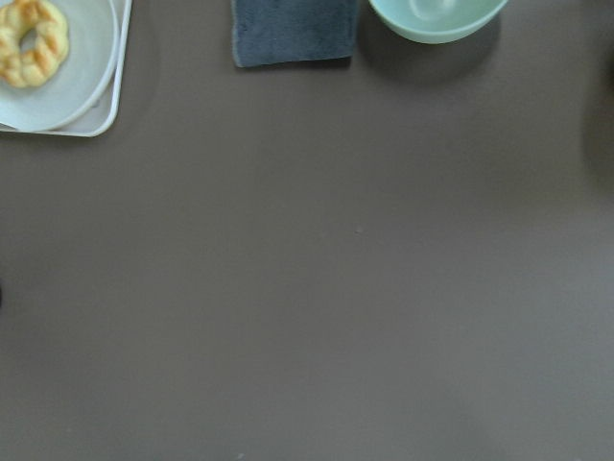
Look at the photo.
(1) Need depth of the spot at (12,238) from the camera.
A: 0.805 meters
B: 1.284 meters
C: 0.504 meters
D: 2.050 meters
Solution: C
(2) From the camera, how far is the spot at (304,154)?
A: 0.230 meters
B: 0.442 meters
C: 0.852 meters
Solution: B
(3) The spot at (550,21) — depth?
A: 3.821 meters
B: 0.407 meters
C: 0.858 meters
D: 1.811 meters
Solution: B
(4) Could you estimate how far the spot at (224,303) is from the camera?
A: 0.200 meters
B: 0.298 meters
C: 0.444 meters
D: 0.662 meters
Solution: C
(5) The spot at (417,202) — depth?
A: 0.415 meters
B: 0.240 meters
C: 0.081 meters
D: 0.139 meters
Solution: A
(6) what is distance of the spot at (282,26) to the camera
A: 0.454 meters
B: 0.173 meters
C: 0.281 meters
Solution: A
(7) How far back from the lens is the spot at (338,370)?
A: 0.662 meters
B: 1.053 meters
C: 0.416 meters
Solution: C
